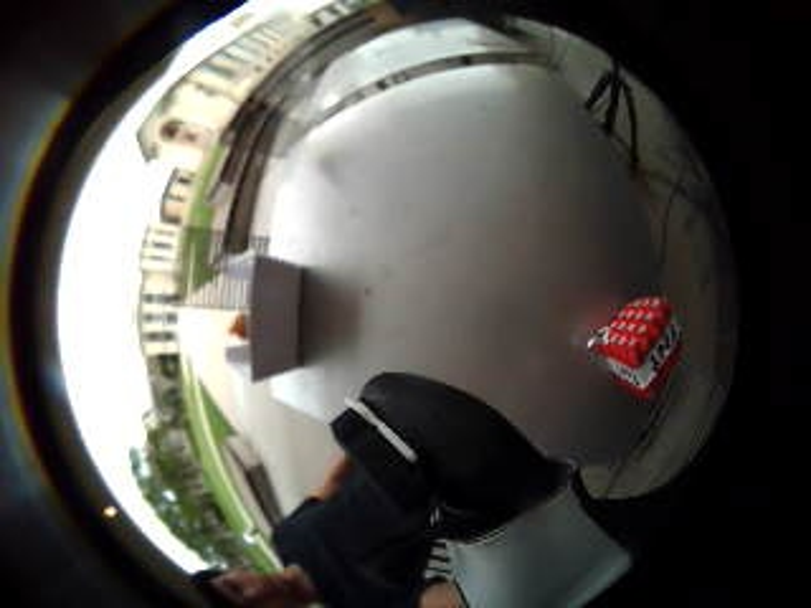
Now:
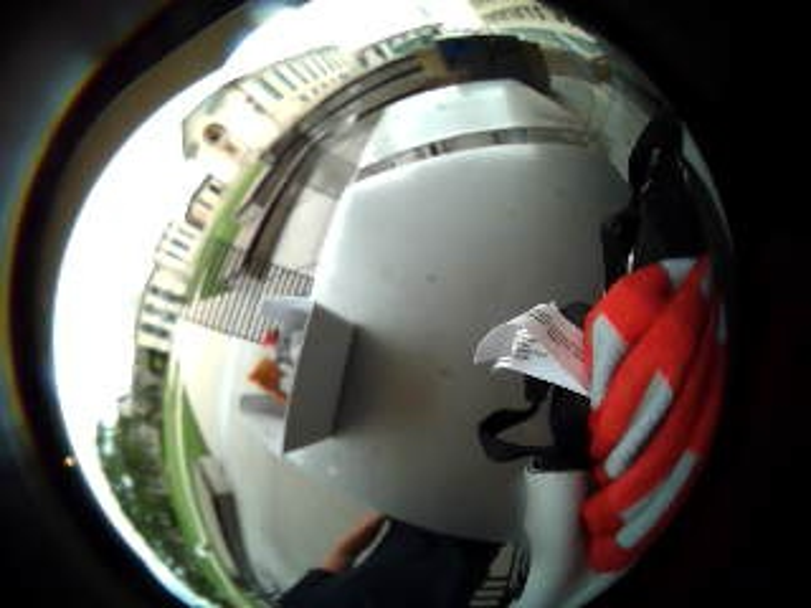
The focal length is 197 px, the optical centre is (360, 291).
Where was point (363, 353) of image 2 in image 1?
[311, 291]
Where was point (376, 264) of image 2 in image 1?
[313, 211]
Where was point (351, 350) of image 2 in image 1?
[301, 291]
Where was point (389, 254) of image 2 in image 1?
[322, 199]
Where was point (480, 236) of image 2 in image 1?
[395, 163]
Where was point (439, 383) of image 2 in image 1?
[366, 303]
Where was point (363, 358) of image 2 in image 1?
[312, 296]
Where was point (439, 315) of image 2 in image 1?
[361, 242]
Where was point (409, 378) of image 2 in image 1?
[343, 304]
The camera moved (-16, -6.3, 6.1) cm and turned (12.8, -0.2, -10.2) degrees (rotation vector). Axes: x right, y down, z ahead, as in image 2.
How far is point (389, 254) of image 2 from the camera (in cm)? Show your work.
In image 1: (322, 199)
Lens distortion: small
Without the rotation = (322, 199) rotated by (-12.8, 0.2, 10.2) degrees = (337, 243)
Shift in x = 337 - 389 = -52 px
Pixels from centre = 337 - 360 = -23 px
Depth = (focal length × move right - pixels from centre × move ahead) / shift = (197 × (-16) - (-23) × 6.1) / (-52) = (-3152 - (-140.3)) / (-52) = -3011.7 / (-52) = 57.9 cm
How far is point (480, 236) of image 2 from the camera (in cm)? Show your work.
In image 1: (395, 163)
Lens distortion: too large to triangulate
Depth by eye ≈ 42.4 cm
